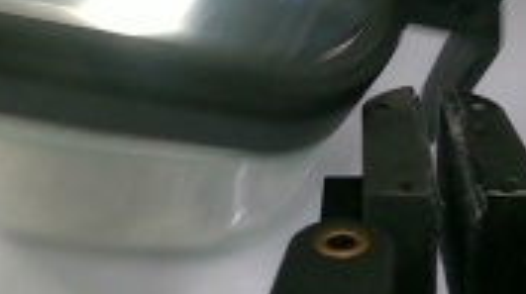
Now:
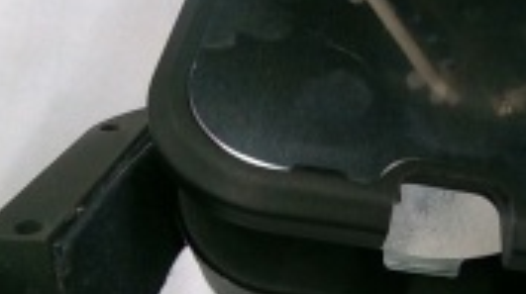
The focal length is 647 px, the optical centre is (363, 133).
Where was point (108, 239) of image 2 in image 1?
on the gripper
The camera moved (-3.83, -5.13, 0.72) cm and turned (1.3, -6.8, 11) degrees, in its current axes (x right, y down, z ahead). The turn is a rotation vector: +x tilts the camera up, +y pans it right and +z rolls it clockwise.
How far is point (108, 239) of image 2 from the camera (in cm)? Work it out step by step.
Same point in image 1: it moves with the camera, so can't triangulate
Depth ~ 7.8 cm
